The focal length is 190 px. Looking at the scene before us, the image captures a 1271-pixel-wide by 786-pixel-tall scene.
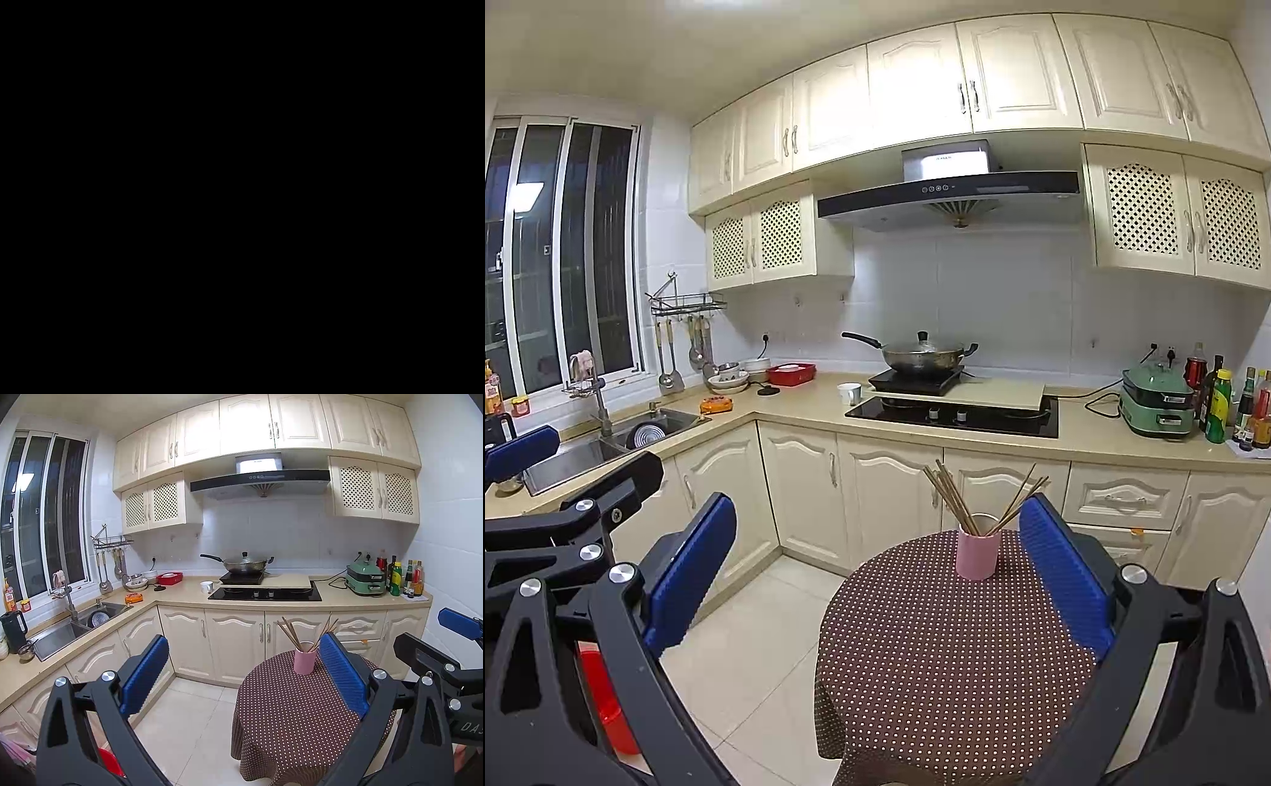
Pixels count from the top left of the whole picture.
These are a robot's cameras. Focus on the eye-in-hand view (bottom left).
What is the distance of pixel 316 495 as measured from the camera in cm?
135.8

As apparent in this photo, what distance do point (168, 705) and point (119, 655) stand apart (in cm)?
60.1

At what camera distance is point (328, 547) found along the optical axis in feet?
4.811

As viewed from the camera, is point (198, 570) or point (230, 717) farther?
point (198, 570)

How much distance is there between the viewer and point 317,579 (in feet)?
5.034

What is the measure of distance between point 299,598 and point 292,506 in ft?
2.561

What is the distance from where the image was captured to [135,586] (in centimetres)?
153.7

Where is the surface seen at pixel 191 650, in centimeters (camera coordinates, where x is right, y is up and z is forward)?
(-38.4, -46.8, 141.0)

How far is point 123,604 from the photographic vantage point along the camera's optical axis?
1.221 metres

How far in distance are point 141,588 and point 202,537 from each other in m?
0.727

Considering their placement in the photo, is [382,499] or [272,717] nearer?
[272,717]

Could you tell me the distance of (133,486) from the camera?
1.378m

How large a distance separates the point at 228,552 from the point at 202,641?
80.4 centimetres

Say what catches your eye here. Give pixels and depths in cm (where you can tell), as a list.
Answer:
- L-shaped counter [180,597]: 138.1 cm
- green cooker [366,578]: 107.5 cm
- pink cup [304,662]: 64.1 cm
- sink [63,629]
- brown dotted cloth [293,713]: 49.0 cm
- wok [246,566]: 131.4 cm

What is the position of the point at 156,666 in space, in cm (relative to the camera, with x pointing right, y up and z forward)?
(-4.9, -4.5, 10.0)

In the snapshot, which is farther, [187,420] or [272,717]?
[187,420]

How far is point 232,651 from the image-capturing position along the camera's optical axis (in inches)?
51.78

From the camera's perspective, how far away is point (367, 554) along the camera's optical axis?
1.369 meters
